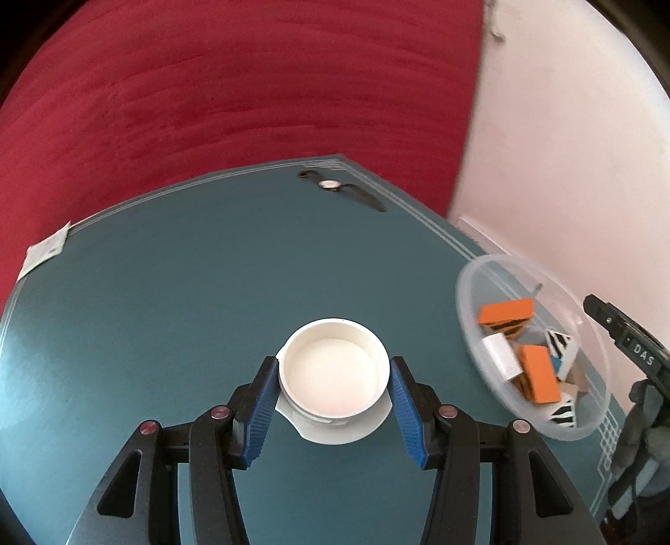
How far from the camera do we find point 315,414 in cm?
9.6

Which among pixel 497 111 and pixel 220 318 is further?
pixel 497 111

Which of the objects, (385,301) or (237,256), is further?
(237,256)

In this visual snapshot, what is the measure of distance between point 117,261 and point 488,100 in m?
1.031

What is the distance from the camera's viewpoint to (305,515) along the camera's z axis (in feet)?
0.359

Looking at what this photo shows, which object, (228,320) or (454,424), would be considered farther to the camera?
(228,320)

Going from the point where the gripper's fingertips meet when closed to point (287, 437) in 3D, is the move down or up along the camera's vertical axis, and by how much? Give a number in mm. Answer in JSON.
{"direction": "down", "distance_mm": 55}

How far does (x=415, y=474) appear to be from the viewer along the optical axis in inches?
5.16

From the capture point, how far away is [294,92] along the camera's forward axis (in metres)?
0.402

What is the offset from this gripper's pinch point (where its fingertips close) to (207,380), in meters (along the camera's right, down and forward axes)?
(-0.093, 0.027, 0.033)

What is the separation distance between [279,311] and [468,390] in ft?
0.554

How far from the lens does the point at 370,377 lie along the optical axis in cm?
11.7

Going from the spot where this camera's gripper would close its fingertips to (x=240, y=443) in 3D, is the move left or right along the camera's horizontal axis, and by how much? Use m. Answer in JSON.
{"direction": "left", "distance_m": 0.029}

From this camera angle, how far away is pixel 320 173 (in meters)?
0.432

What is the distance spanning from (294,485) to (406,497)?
0.069 m

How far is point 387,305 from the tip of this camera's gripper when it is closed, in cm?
11.5

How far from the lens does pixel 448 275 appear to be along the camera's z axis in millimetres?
274

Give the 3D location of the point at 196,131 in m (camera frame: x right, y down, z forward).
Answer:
(-0.265, -0.308, 0.365)

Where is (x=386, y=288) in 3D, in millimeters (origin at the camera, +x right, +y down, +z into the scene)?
(48, -6, 247)

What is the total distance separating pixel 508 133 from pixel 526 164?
11.6 cm

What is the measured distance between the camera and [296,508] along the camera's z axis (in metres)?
0.112

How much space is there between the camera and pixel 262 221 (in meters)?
0.312

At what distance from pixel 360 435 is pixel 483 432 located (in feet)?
0.193

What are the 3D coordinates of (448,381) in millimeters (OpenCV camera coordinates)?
(88, 68, 181)

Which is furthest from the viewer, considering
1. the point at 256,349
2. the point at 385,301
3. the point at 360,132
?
the point at 360,132

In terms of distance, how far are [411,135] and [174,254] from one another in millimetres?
656

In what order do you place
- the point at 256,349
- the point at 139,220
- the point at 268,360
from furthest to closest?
the point at 139,220 → the point at 256,349 → the point at 268,360
